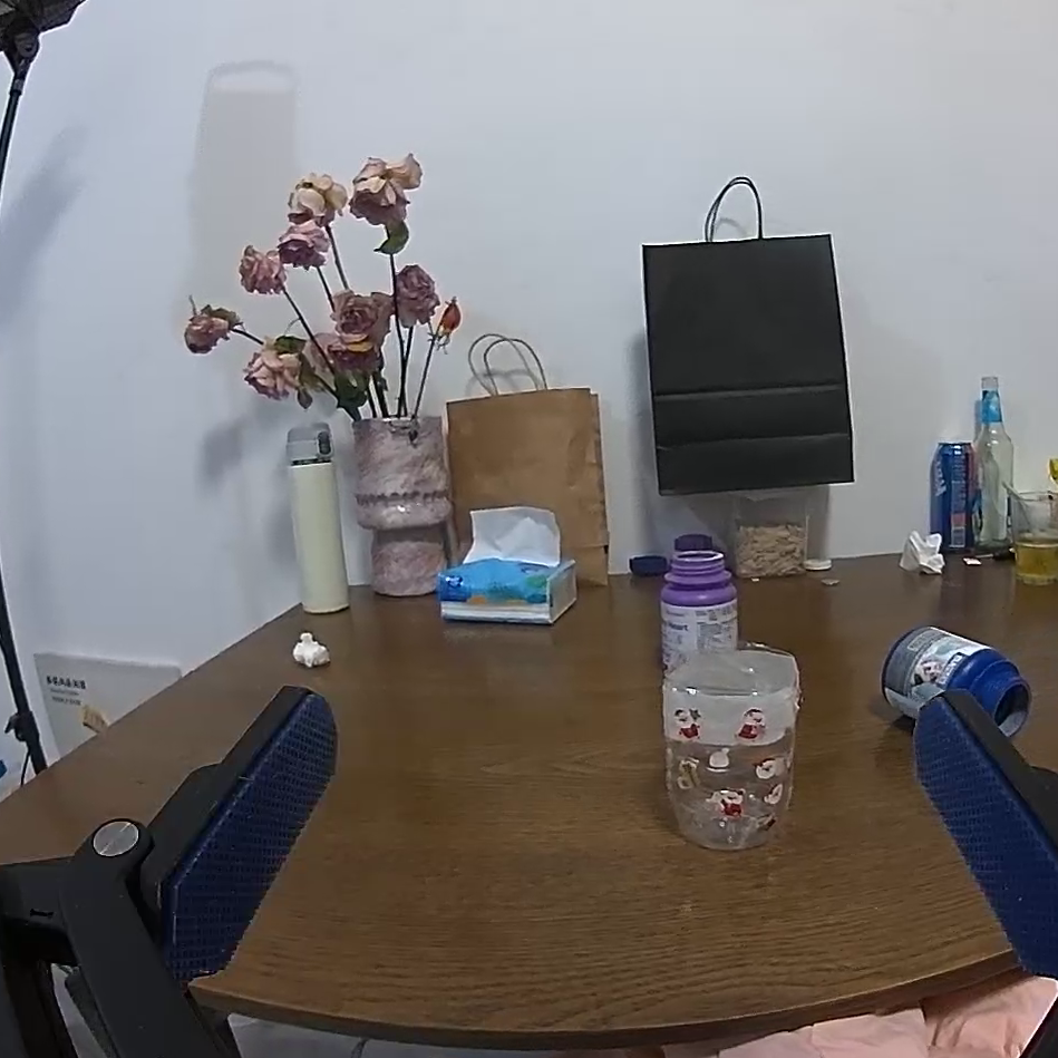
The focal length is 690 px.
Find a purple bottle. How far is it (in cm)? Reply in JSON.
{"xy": [698, 601], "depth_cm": 52.9}
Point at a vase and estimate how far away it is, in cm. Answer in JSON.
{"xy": [401, 460], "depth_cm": 83.4}
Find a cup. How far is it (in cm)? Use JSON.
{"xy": [1039, 515], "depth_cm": 77.7}
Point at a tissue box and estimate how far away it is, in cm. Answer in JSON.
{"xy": [506, 591], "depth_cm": 71.7}
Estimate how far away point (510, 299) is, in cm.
92.8
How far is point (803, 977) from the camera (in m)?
0.209
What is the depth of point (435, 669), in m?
0.583
